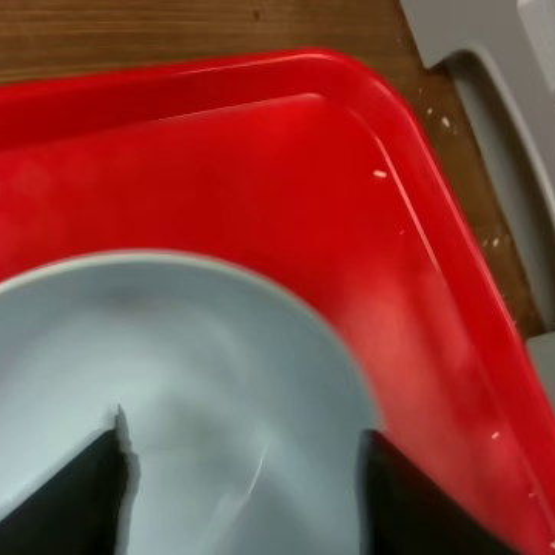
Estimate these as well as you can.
Operator: how much further does the gripper need to advance to be level with the red tray at (250,161)
A rough figure will do.
Robot: 14 centimeters
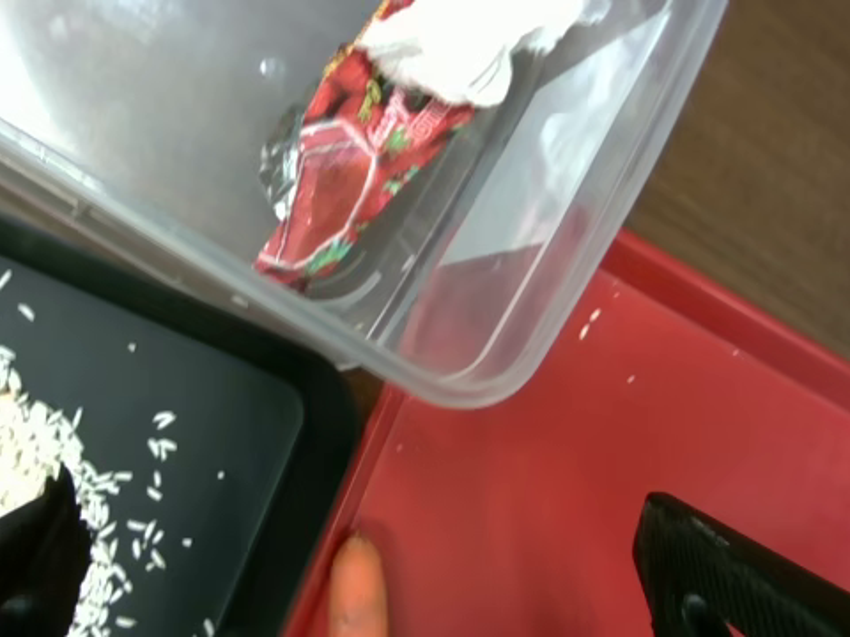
Operator: how much further does the gripper need to advance to be level with the red tray at (693,406)
A rough figure will do.
Robot: 15 centimeters
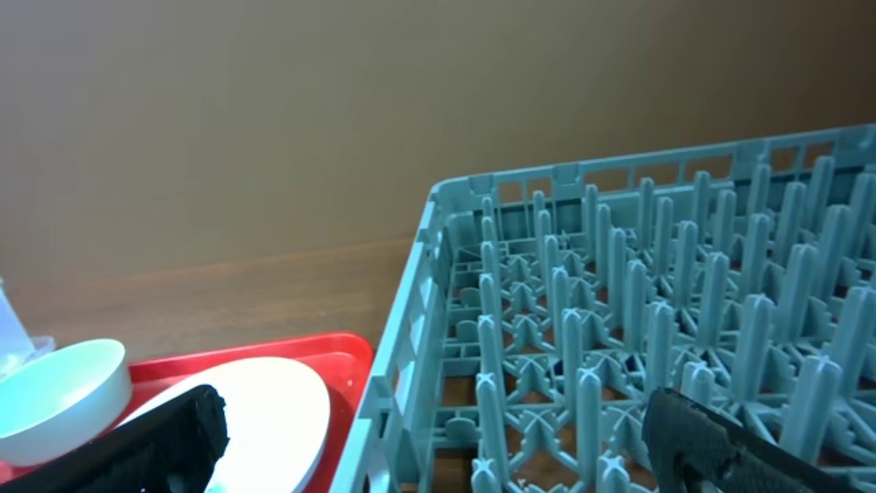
Operator: how much further does the gripper need to advance to be level with the red tray at (336,354)
A rough figure will do.
Robot: 27 centimeters
